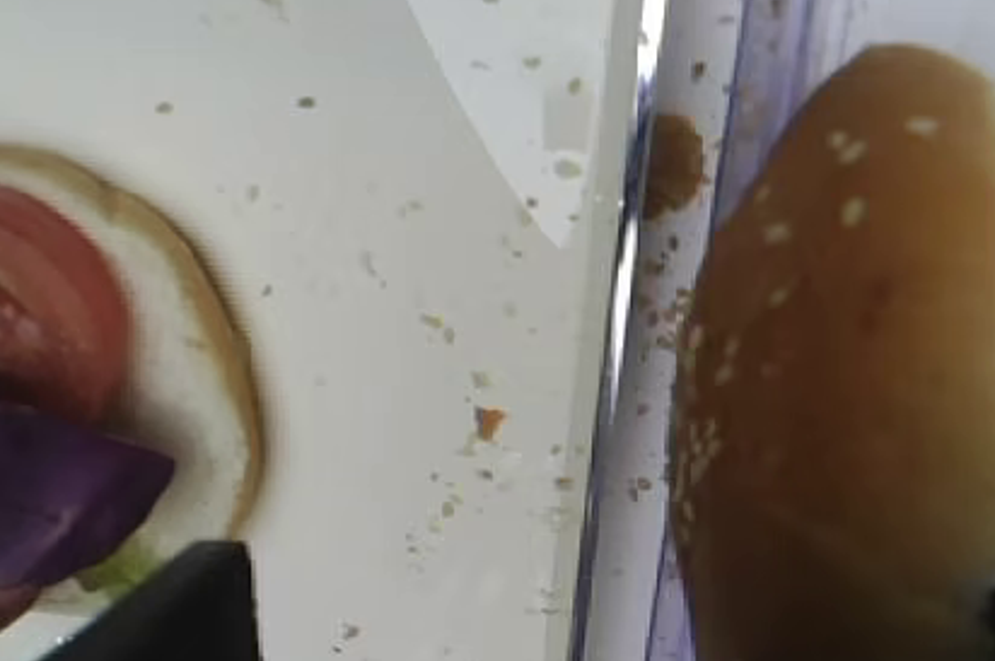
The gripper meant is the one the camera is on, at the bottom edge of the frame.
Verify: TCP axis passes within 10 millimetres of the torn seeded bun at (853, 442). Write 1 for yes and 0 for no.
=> 0
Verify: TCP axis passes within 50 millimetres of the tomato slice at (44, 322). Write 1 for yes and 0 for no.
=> 0
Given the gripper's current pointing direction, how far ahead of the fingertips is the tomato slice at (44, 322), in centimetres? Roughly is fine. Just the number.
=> 9
